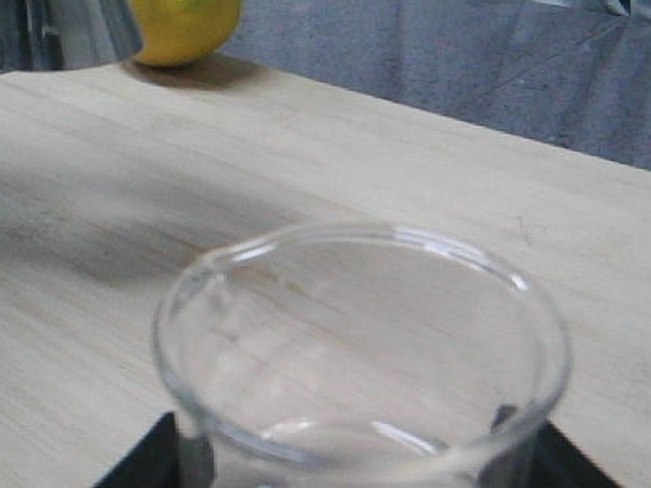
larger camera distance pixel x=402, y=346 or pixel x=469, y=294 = Pixel x=469, y=294.
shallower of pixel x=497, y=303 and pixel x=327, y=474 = Pixel x=327, y=474.
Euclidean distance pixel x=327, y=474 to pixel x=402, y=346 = 43 millimetres.
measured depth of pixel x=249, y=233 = 237 millimetres.
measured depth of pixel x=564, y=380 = 169 millimetres.
